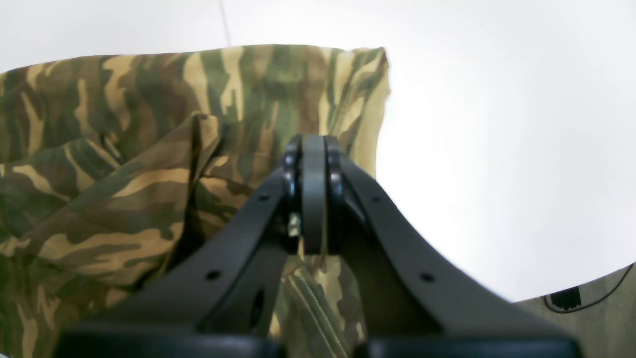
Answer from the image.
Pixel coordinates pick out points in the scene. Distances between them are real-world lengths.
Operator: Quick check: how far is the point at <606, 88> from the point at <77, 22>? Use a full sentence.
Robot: Measured point to point, the point at <606, 88> and the point at <77, 22> are 43.7 cm apart.
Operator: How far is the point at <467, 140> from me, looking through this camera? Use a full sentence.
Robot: The distance between the lens and the point at <467, 140> is 21.9 cm.
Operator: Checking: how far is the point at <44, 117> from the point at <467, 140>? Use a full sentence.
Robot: The distance of the point at <44, 117> from the point at <467, 140> is about 30.7 cm.
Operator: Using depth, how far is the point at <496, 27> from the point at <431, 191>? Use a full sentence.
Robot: The 3D distance between the point at <496, 27> and the point at <431, 191> comes to 14.8 cm.
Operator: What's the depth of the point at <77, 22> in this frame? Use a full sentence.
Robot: From the viewpoint of this photo, the point at <77, 22> is 21.1 cm away.
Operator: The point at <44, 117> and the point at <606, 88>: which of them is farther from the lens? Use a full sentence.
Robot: Of the point at <44, 117> and the point at <606, 88>, the more distant from the viewpoint is the point at <606, 88>.
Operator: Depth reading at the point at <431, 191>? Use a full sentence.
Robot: Along the camera's viewing axis, the point at <431, 191> is 21.5 cm out.
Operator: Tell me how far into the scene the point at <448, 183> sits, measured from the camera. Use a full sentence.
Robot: The point at <448, 183> has a depth from the camera of 21.6 cm.
